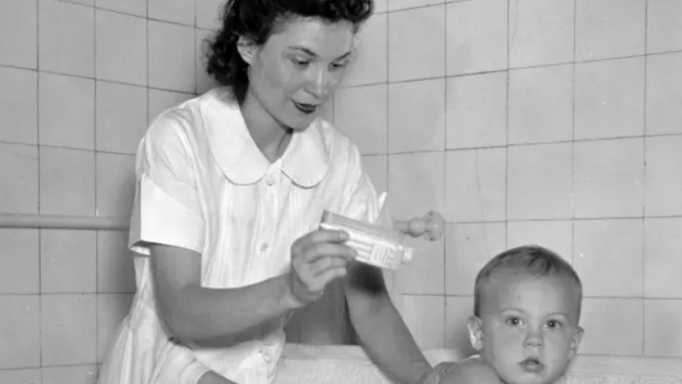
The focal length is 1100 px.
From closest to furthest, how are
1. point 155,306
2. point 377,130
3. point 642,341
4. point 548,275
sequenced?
point 548,275
point 155,306
point 642,341
point 377,130

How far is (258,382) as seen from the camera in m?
2.06

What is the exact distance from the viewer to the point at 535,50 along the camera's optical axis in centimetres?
270

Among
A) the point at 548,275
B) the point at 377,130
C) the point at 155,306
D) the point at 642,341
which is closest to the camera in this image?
the point at 548,275

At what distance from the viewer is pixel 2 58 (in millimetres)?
2554

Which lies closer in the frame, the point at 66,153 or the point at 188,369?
the point at 188,369

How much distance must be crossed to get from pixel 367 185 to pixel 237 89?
324mm

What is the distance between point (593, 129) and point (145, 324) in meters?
1.19

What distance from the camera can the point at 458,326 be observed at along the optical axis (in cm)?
279

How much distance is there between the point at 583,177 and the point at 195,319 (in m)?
1.19

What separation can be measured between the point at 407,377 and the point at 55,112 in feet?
3.86

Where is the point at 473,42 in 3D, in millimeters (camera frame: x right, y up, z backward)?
(336, 379, -2811)

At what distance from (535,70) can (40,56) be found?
1198mm

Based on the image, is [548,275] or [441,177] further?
[441,177]

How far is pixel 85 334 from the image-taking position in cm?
274

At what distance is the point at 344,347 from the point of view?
2349mm

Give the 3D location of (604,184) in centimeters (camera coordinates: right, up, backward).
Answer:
(62, 2, -259)

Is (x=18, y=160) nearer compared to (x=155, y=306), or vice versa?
(x=155, y=306)

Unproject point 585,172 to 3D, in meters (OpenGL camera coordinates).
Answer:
(0.58, 0.05, -2.61)

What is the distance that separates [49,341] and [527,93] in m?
1.31

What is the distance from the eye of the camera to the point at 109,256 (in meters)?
2.80

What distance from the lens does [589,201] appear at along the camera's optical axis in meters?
2.60

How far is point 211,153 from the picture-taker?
6.58 feet
